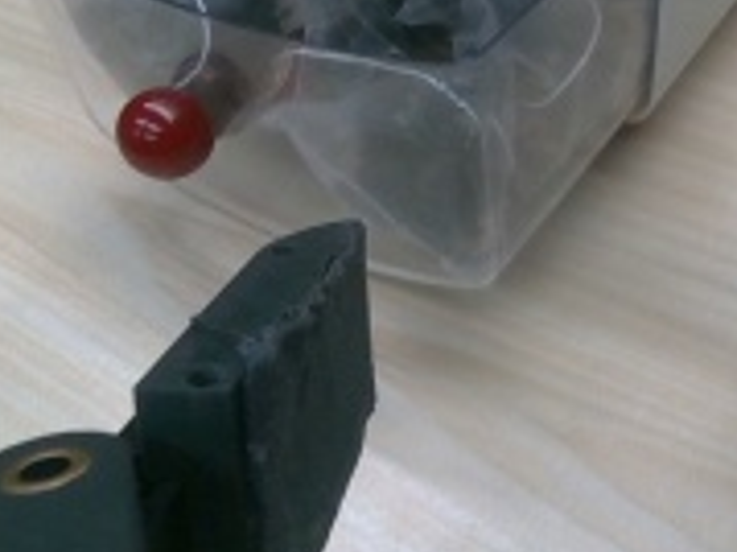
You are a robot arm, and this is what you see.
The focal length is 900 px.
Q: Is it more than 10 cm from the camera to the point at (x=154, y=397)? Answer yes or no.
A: No.
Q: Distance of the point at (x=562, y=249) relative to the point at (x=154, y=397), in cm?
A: 16.0 cm.
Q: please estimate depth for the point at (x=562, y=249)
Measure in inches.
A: 8.6 in.
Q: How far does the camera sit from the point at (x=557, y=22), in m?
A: 0.156 m.
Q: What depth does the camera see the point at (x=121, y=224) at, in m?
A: 0.247 m.
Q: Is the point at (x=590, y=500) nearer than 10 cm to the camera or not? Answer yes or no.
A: No.
